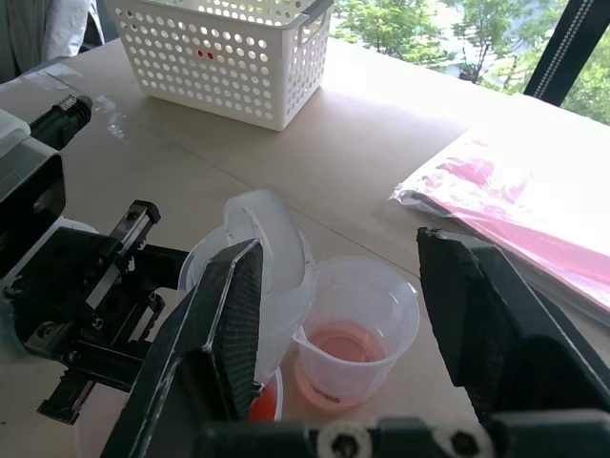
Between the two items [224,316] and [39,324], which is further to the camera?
[39,324]

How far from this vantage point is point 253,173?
0.448 m

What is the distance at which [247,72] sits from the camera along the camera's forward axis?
445 millimetres

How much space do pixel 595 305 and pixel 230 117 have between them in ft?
1.535

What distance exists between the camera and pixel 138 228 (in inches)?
7.00

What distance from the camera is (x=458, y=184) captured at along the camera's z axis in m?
0.427

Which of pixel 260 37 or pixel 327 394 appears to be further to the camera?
pixel 260 37

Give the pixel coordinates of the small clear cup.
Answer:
[358,324]

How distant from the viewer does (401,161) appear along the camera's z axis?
47.1cm

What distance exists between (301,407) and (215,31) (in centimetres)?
39.1

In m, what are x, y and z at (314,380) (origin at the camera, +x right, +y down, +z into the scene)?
(0.008, 0.107, 0.266)

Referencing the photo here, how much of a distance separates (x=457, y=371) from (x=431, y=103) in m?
0.579

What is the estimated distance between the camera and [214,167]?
1.485ft

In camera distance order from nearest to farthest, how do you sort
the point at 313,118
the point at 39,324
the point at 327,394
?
the point at 39,324 < the point at 327,394 < the point at 313,118

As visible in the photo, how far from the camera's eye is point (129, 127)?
1.656 ft

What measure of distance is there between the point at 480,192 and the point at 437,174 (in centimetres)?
5.2

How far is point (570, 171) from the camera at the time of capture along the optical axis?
460 mm

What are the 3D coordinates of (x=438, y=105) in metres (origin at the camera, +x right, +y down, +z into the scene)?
(0.212, -0.195, 0.577)
